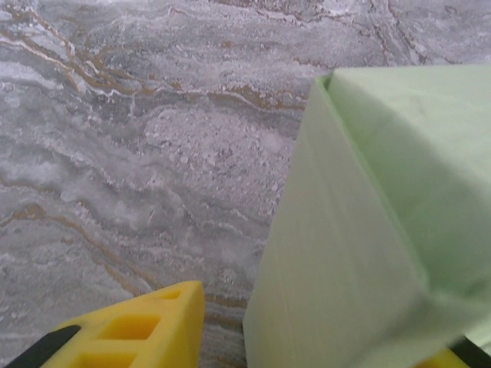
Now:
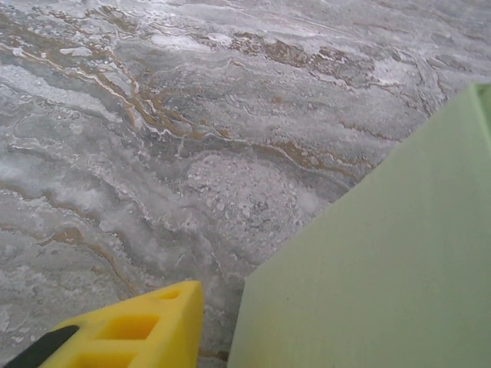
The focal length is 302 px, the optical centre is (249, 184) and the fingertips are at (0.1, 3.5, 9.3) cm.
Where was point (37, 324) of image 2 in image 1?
[16, 301]
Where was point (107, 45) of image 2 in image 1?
[27, 5]
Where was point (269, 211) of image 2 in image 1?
[234, 156]
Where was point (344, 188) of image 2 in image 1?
[305, 124]
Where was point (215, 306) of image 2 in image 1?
[193, 254]
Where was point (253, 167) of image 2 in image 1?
[212, 116]
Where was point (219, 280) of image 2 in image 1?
[194, 229]
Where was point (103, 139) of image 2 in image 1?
[46, 109]
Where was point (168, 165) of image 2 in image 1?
[122, 127]
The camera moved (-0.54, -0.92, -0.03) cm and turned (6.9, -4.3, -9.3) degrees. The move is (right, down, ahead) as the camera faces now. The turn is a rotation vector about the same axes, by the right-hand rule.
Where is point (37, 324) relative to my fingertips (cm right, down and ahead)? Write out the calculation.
Match in image 1: (16, 301)
Lens distortion: small
Without the rotation = (16, 301) rotated by (-6.9, 4.3, 9.3) degrees = (22, 299)
Shift in y = 299 - 324 = -25 px
Pixels from centre = 299 - 184 = 115 px
Depth = (focal length * move down - pixels from centre * move ahead) / shift = (302 * (-0.92) - 115 * (-0.03)) / (-25) = (-277.84 - (-3.45)) / (-25) = -274.39 / (-25) = 11.0 cm
Right of the camera = (x - centre x) * depth / focal length = (37 - 249) * 11.0 / 302 = -7.7 cm
Down from the camera = (y - centre y) * depth / focal length = (324 - 184) * 11.0 / 302 = 5.1 cm
From the fingertips = (right, down, depth) - fingertips = (-7.7, 5.1, 11.0) - (0.1, 3.5, 9.3) = (-7.8, 1.6, 1.7) cm
Between the fingers? no
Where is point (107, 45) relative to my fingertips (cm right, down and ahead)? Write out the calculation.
Match in image 1: (27, 5)
Lens distortion: small
Without the rotation = (27, 5) rotated by (-6.9, 4.3, 9.3) degrees = (98, 30)
Shift in y = 30 - 45 = -15 px
Pixels from centre = 30 - 184 = -154 px
Depth = (focal length * move down - pixels from centre * move ahead) / shift = (302 * (-0.92) - (-154) * (-0.03)) / (-15) = (-277.84 - 4.62) / (-15) = -282.46 / (-15) = 18.8 cm
Right of the camera ~ -9.0 cm
Down from the camera ~ -8.8 cm
From the fingertips = (right, down, depth) - fingertips = (-9.0, -8.8, 18.8) - (0.1, 3.5, 9.3) = (-9.1, -12.3, 9.5) cm
Between the fingers? no
